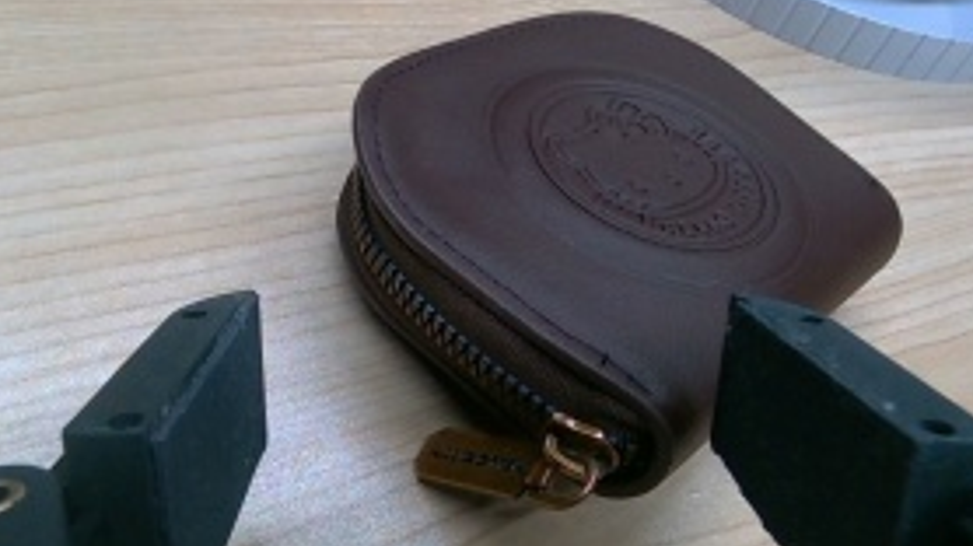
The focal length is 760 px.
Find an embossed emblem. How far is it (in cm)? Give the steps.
Pixel: (635, 152)
Edge pixels: (534, 126), (773, 206)
Size in the image = sqrt((773 - 534)**2 + (206 - 126)**2) = 252 px
Real size ~ 4.7 cm
Distance = focal length * real size / size in the image = 760 * 4.7 / 252 = 14.2 cm
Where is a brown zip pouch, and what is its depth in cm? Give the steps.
Pixel: (593, 187)
Edge pixels: (389, 66), (713, 396)
Size in the image = sqrt((713 - 389)**2 + (396 - 66)**2) = 462 px
Real size ~ 8.1 cm
Distance = focal length * real size / size in the image = 760 * 8.1 / 462 = 13.3 cm
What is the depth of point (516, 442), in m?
0.122
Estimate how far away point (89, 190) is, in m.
0.149
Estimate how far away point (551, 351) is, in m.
0.111
